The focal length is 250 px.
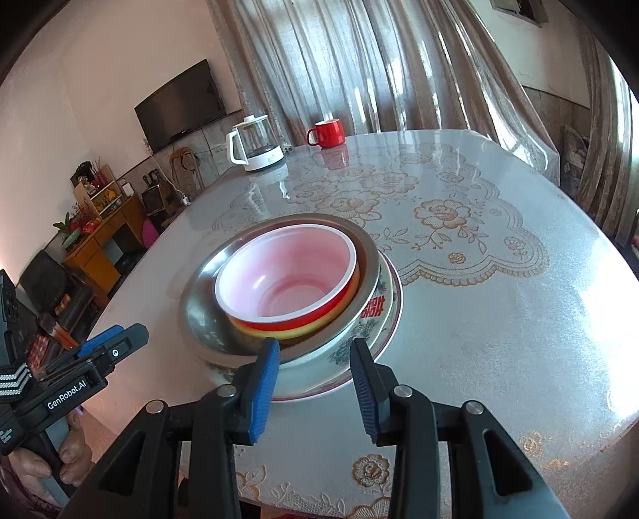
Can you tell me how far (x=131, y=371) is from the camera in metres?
0.246

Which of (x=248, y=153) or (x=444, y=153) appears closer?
(x=444, y=153)

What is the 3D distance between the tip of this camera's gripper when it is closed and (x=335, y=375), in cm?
3.7

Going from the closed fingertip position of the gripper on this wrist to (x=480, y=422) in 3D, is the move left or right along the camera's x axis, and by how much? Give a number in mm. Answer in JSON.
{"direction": "right", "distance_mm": 51}

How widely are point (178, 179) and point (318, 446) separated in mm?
2645

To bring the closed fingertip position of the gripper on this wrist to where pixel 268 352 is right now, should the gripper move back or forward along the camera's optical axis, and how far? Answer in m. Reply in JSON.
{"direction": "back", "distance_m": 0.027}

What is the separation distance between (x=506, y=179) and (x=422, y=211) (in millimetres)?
252

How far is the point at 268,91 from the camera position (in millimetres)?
1480

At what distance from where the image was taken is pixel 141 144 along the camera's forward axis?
187.0 cm

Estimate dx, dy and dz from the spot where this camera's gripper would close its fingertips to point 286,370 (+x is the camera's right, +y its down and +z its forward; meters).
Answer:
(-0.020, 0.028, 0.034)

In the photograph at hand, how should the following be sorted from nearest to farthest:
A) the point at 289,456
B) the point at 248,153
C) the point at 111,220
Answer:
the point at 289,456
the point at 248,153
the point at 111,220

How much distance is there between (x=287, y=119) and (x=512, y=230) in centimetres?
193.3

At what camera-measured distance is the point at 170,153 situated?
76.65 inches

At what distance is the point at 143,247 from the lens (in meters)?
2.481

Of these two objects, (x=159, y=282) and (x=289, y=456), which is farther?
(x=159, y=282)

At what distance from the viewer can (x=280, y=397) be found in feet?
0.506

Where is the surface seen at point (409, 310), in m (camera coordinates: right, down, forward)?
(0.091, 0.029, 0.220)

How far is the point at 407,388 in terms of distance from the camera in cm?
7.6

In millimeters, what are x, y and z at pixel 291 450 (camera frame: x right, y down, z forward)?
(-17, 131, 154)

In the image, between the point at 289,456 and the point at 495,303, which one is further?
the point at 495,303

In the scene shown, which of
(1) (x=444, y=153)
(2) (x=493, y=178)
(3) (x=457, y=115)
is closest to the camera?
(2) (x=493, y=178)

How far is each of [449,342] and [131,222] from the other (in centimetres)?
318.6

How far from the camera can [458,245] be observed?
26.2 cm

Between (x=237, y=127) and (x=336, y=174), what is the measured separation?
1.192ft

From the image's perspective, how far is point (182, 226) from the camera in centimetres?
55.0

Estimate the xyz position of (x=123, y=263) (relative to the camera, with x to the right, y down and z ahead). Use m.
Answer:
(-2.357, -0.190, 2.374)

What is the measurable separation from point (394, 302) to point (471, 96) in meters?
1.805
